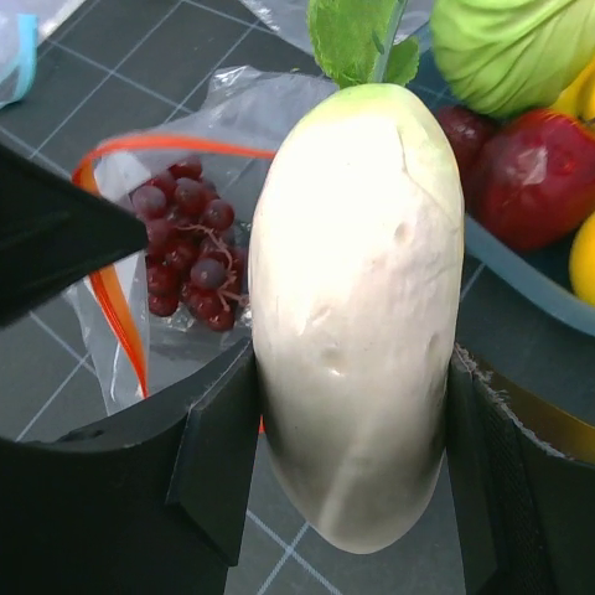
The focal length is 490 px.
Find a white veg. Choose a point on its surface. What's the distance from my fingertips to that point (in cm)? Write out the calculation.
Where the fingertips would meet: pixel (352, 355), depth ≈ 14.9 cm
White veg: pixel (357, 241), depth ≈ 10.6 cm
Ahead = object depth − fingertip depth = 10.6 − 14.9 = -4.3 cm
Right of the fingertips ≈ 0.2 cm
Down from the fingertips ≈ -3.0 cm
Total distance = √(ahead² + right² + down²) = √((-4.3)² + 0.2² + (-3.0)²) = 5.2 cm
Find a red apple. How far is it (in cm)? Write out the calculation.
Location: (542, 174)
Edges: (496, 134), (581, 219)
Size in pixels = √((581 − 496)² + (219 − 134)²) = 120 px
Real size ≈ 6.8 cm
Depth = focal length × real size ÷ size in pixels = 490 × 6.8 ÷ 120 = 27.8 cm
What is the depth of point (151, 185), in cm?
31.3
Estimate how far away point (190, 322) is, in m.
0.350
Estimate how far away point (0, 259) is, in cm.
15.5
